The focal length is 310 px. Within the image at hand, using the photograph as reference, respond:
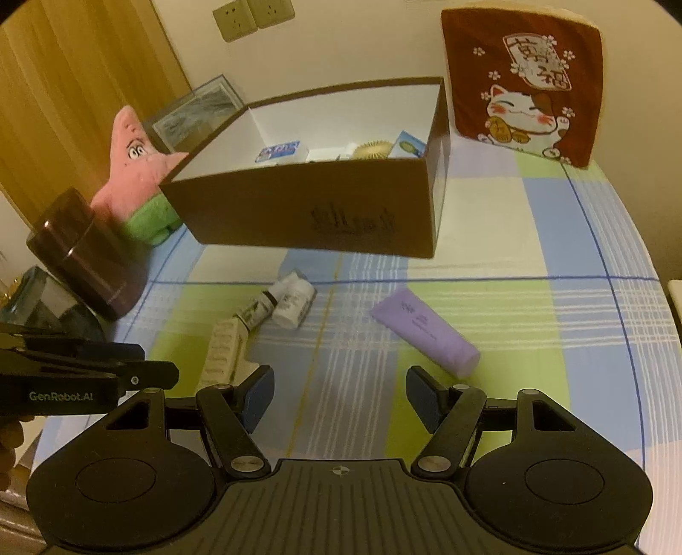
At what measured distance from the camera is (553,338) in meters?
0.231

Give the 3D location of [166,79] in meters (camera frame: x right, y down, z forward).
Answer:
(-0.387, -0.480, 0.507)

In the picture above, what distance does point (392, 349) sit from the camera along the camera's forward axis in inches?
10.65

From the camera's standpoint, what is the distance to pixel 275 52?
0.511m

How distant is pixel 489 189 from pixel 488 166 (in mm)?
57

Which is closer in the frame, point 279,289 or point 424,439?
point 424,439

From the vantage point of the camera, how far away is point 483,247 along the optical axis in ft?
1.014

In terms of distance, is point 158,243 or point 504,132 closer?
point 504,132

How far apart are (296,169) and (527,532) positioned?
0.291 m

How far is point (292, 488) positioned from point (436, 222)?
28.6cm

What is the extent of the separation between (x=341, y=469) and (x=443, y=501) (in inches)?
0.83

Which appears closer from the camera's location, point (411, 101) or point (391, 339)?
point (391, 339)

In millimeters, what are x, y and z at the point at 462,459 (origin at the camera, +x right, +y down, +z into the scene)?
(28, 37, 61)

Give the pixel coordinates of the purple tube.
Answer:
(426, 335)

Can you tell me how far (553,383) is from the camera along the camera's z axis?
20.8 cm

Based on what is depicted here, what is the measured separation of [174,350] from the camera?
334 millimetres

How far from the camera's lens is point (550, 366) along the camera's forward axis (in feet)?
0.712

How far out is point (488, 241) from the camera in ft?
1.022
